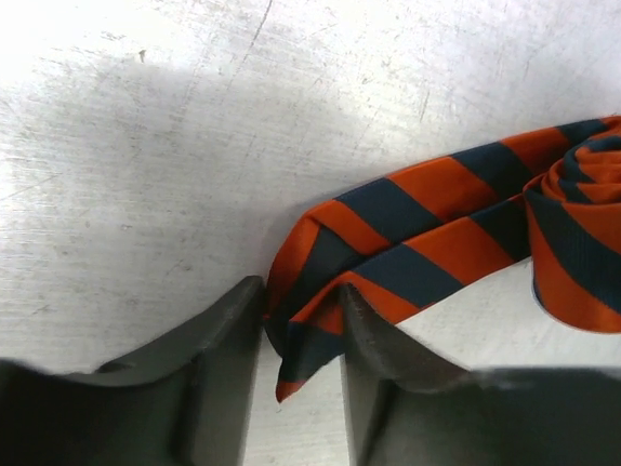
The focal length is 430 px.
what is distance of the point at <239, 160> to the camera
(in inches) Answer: It's 5.5in away.
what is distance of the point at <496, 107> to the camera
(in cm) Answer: It's roughly 17.7cm from the lens.
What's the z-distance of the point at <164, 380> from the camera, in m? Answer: Close to 0.065m.
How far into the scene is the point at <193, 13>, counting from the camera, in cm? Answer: Approximately 12.1cm.
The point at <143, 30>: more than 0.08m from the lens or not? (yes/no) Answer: Yes.
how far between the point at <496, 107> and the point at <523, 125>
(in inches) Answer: My estimate is 0.8in.
